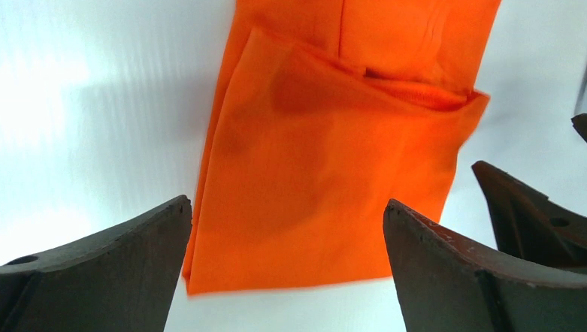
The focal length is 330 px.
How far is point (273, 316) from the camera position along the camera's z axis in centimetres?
27.7

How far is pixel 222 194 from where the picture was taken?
0.220 m

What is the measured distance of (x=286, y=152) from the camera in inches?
9.12

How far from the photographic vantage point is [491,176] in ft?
0.747

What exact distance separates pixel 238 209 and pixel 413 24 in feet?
0.640

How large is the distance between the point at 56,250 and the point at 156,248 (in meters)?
0.031

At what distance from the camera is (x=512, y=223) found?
21.9 centimetres

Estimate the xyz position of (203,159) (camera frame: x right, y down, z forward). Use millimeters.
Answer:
(-59, -4, 214)

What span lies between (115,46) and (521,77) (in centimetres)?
38.4

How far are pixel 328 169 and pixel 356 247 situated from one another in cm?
8.5

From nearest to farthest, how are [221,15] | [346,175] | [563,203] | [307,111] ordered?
[221,15] → [307,111] → [346,175] → [563,203]

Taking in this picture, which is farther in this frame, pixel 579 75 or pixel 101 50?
pixel 579 75

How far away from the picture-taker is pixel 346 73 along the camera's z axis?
23.0 centimetres

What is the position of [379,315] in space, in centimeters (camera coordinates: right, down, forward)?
(9.1, 15.9, 34.1)

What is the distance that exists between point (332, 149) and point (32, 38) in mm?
188

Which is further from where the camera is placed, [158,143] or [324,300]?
[324,300]

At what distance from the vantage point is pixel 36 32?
0.529 ft

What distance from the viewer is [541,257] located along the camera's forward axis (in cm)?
20.0

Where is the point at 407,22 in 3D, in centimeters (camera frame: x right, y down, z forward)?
(8.8, -11.1, 24.7)

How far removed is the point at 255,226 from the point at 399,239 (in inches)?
5.28

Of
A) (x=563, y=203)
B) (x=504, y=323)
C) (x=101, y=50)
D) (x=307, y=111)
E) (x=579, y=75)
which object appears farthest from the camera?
(x=563, y=203)

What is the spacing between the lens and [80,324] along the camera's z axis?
0.075 metres

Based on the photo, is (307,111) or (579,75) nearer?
(307,111)
